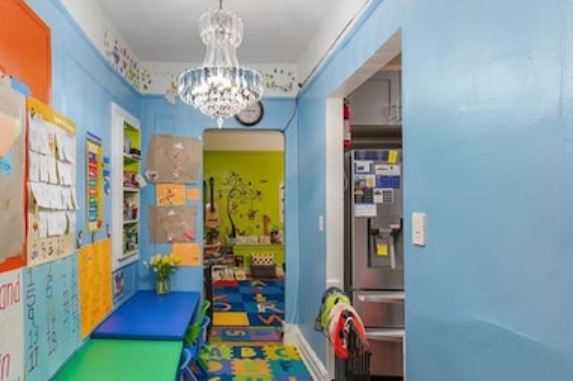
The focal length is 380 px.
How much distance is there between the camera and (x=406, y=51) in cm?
165

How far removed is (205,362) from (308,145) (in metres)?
2.03

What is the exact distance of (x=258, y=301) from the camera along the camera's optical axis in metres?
5.13

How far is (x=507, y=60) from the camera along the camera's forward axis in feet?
3.68

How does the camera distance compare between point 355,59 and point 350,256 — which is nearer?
point 355,59

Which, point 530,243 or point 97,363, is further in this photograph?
point 97,363

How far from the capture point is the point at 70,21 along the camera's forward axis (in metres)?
1.81

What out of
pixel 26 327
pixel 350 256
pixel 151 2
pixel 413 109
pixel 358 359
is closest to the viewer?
pixel 26 327

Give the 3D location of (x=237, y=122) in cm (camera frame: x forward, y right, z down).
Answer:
(359, -50, -63)

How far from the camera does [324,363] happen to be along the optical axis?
2.77 meters

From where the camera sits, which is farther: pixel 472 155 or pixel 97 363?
pixel 97 363

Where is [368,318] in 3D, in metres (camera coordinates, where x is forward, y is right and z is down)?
(2.99, 0.59, 0.98)

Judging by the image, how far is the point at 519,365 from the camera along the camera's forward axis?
1.06 meters

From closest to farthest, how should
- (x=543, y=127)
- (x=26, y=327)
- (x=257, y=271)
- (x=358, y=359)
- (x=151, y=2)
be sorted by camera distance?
(x=543, y=127) → (x=26, y=327) → (x=358, y=359) → (x=151, y=2) → (x=257, y=271)

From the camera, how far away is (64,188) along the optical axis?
1.59 m

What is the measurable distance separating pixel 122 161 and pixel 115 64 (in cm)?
72

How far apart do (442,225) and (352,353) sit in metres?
0.98

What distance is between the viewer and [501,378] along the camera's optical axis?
3.68ft

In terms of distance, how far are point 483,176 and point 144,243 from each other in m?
2.86

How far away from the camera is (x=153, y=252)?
11.0 feet

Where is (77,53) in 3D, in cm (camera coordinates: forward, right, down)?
(192, -114, -74)

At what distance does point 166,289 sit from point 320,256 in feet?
4.43

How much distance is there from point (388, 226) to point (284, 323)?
1.48 m
